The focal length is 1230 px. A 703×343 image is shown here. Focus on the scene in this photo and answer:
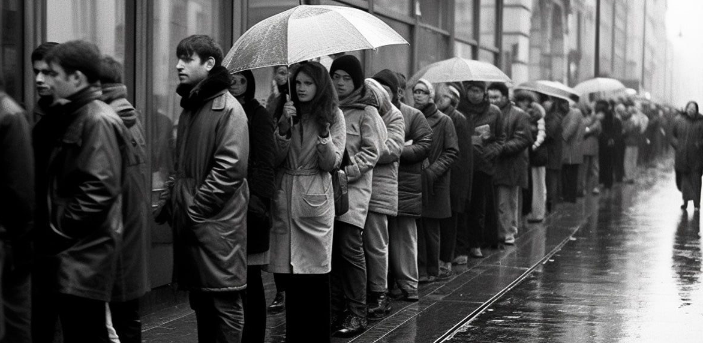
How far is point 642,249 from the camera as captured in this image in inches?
542

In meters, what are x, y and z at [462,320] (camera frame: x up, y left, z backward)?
(-1.04, -0.77, -8.59)

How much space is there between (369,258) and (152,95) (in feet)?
6.40

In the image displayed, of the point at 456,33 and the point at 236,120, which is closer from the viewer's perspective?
the point at 236,120

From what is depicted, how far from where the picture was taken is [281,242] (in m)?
7.13

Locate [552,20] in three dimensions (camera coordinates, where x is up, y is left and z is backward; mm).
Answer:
(3893, -5172, -31712)

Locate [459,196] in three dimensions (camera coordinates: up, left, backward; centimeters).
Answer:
(-23, -98, -1128)

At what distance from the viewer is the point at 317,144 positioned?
713 cm

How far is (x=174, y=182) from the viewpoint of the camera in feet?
20.5

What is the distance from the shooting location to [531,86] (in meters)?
18.6

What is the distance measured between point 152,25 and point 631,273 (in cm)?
521

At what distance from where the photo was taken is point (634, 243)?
14521 mm

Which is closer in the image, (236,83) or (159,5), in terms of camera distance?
(236,83)

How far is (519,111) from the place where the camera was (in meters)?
14.1

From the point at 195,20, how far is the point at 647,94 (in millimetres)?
61301

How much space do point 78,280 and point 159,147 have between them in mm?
3954

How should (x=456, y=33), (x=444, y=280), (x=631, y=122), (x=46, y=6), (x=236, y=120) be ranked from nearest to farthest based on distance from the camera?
(x=236, y=120) < (x=46, y=6) < (x=444, y=280) < (x=456, y=33) < (x=631, y=122)

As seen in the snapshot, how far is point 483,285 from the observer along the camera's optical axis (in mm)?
10507

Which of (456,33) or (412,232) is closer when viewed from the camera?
(412,232)

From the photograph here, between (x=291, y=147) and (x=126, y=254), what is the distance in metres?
1.84

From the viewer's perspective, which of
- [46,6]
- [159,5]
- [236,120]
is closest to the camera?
[236,120]

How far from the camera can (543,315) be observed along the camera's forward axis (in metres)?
8.93

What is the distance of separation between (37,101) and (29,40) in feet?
1.38
